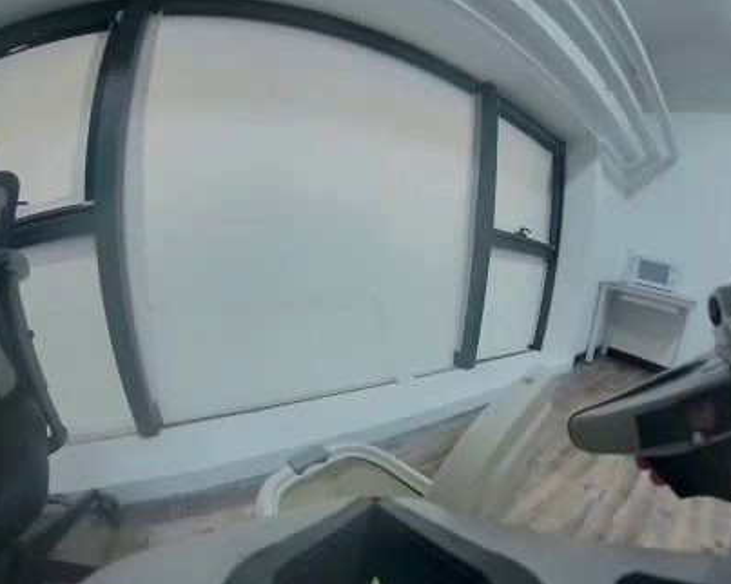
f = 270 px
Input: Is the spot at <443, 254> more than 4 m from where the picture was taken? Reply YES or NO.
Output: NO.
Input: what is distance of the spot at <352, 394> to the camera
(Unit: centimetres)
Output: 123.7 cm.
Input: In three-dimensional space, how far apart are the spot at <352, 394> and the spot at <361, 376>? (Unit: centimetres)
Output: 11.7 cm.
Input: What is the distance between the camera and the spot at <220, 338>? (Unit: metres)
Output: 1.010 m.
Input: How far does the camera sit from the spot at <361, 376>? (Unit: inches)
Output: 52.2 in.
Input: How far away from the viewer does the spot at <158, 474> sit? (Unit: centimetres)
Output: 62.4 cm.
